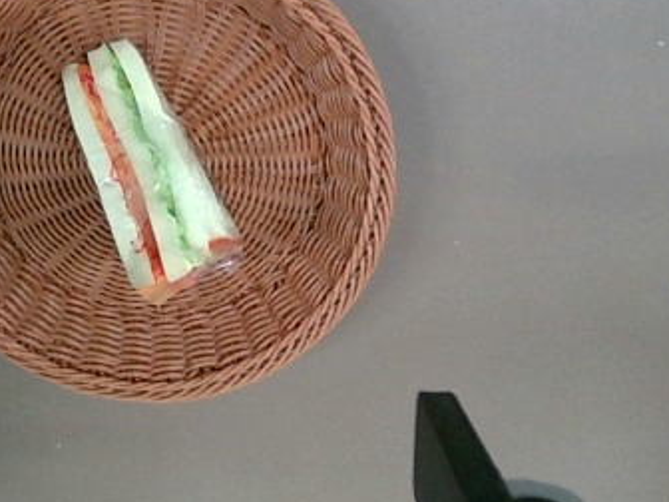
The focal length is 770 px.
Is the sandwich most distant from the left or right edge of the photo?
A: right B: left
A
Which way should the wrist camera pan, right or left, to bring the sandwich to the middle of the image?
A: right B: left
B
